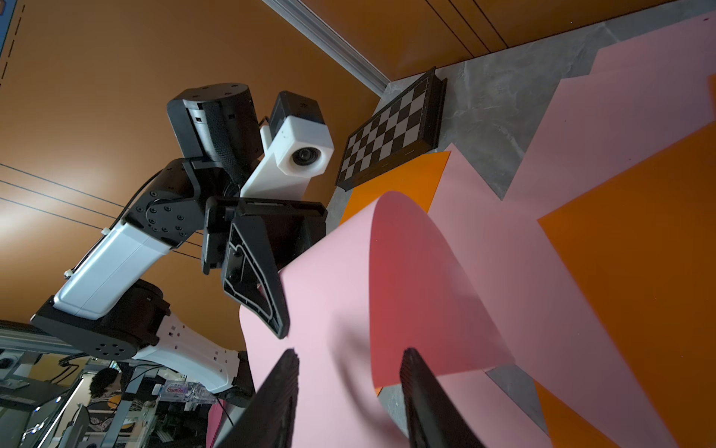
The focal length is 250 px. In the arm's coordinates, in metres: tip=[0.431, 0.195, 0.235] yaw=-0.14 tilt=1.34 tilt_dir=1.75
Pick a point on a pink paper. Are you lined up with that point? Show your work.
Pink paper: at (642, 49)
Where the gripper would land if lowered straight down: (387, 369)
Offset right in the picture: about 0.191 m
Offset up in the picture: about 0.262 m
Picture right, in the arm's axes = (cos(yaw), sin(yaw)) = (cos(-0.14), sin(-0.14)) = (0.990, -0.140)
Picture up, in the arm's axes = (-sin(yaw), cos(yaw)) = (0.140, 0.990)
Move = offset right * picture right + offset up * picture up = 0.191 * (0.990, -0.140) + 0.262 * (0.140, 0.990) = (0.226, 0.233) m
Goal = tip + move = (0.431, 0.195) + (0.226, 0.233) = (0.657, 0.428) m
Length of the move = sqrt(0.226^2 + 0.233^2) = 0.325 m
Lined up (within 0.02 m)? 0.325 >= 0.02, so no
